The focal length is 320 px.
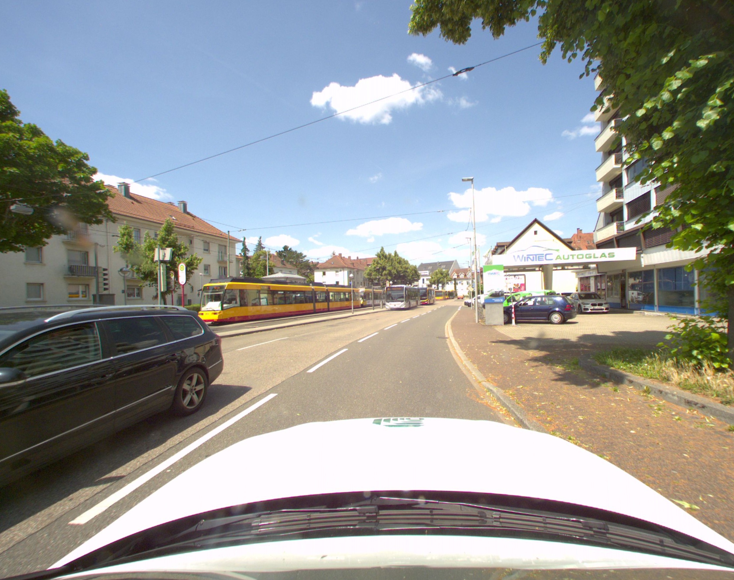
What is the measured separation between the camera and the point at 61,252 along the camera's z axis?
28.8 m

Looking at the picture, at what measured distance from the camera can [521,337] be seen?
35.4 ft

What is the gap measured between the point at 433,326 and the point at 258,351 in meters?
10.1

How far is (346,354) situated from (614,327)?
36.4ft

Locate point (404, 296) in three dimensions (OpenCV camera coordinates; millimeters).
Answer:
(4580, 773, 37411)

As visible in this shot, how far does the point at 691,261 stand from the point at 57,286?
38429 mm

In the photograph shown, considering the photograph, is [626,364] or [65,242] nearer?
[626,364]

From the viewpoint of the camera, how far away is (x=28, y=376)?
2655 millimetres

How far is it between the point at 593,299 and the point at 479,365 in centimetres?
2055

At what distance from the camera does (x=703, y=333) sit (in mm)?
4086

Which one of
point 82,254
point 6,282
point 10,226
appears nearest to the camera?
point 10,226

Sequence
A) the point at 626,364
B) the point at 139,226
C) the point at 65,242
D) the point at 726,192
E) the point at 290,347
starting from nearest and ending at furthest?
1. the point at 726,192
2. the point at 626,364
3. the point at 290,347
4. the point at 65,242
5. the point at 139,226

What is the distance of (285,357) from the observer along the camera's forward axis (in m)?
8.64

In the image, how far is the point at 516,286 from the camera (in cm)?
4787

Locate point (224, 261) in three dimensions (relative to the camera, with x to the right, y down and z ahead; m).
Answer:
(-19.12, -3.69, 44.91)

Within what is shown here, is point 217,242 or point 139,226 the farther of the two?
point 217,242

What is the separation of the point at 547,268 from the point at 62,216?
104 feet

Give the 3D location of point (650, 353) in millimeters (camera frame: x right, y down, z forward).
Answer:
(4729, 1042, 4867)

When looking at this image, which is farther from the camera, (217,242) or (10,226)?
(217,242)

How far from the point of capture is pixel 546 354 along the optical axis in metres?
7.46

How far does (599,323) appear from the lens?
1384cm

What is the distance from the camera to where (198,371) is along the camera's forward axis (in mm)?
4737

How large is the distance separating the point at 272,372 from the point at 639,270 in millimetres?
25985
